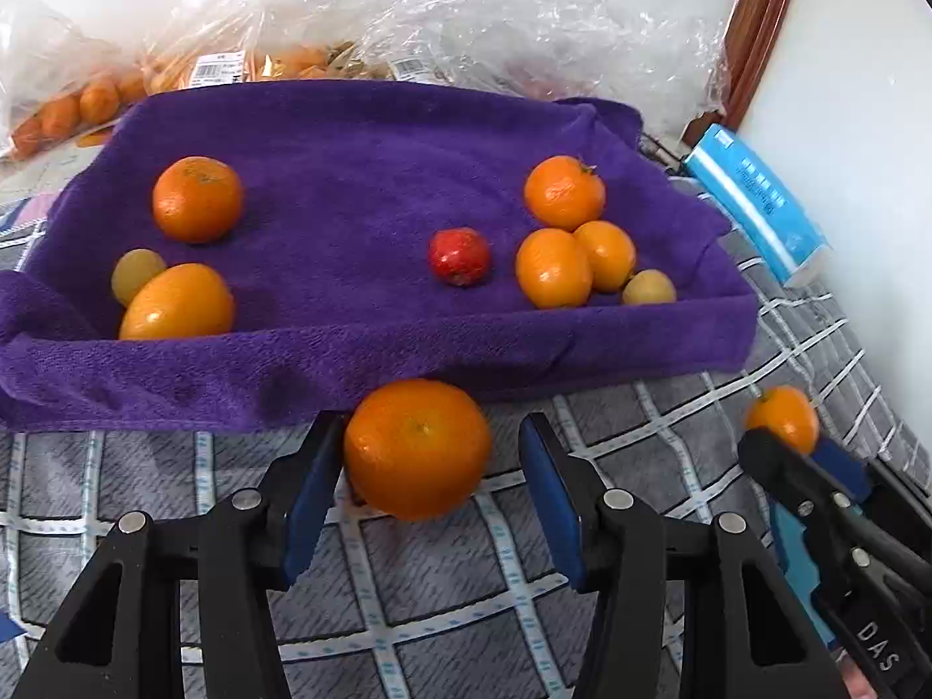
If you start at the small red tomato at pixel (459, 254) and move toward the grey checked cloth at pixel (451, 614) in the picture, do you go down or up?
Down
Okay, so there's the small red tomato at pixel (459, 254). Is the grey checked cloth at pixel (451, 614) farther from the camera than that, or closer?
Closer
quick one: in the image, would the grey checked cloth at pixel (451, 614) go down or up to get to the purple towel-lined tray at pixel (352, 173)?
Up
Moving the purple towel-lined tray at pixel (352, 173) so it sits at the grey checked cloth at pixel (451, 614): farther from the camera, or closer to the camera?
Closer
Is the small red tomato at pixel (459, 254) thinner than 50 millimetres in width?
Yep
